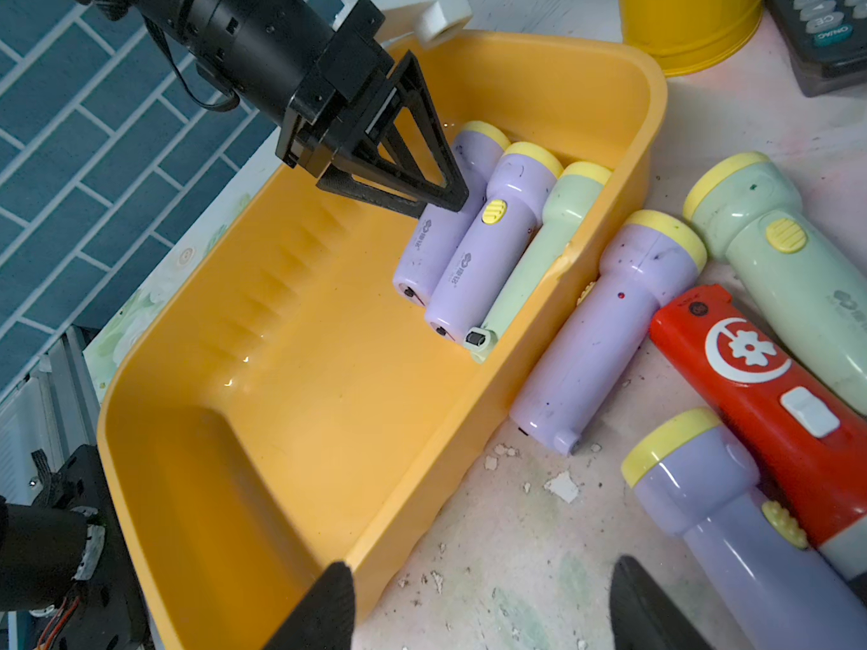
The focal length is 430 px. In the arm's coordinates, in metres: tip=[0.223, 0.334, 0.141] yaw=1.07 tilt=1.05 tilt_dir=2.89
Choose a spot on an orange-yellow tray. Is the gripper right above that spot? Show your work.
Orange-yellow tray: at (263, 464)
Where the gripper would land: (583, 592)
Gap right in the picture ~ -0.214 m
Gap up in the picture ~ 0.072 m
Picture right, in the arm's axes = (cos(yaw), sin(yaw)) = (cos(1.07), sin(1.07)) = (0.480, 0.877)
Picture up, in the arm's axes = (-sin(yaw), cos(yaw)) = (-0.877, 0.480)
Move = gap right * picture right + gap up * picture up = -0.214 * (0.480, 0.877) + 0.072 * (-0.877, 0.480) = (-0.166, -0.153) m
Goal = tip + move = (0.223, 0.334) + (-0.166, -0.153) = (0.057, 0.181) m
Length of the move = sqrt((-0.166)**2 + (-0.153)**2) = 0.226 m
Lined up (within 0.02 m)? 0.226 >= 0.02, so no
